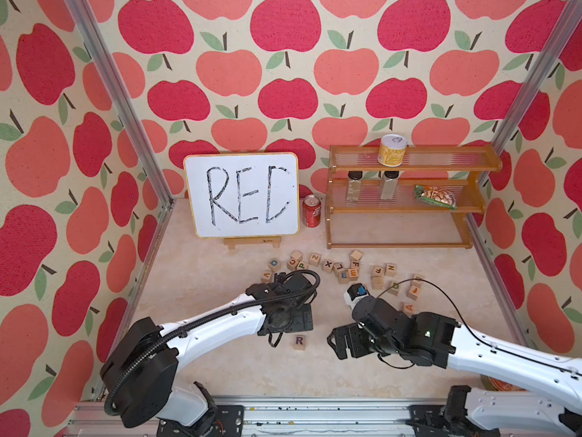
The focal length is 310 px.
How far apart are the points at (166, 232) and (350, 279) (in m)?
0.670
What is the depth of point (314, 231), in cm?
113.4
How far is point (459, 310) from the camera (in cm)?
55.3
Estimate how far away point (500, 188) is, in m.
1.070
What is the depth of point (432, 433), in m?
0.734
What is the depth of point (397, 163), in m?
0.903
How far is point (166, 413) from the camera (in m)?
0.537
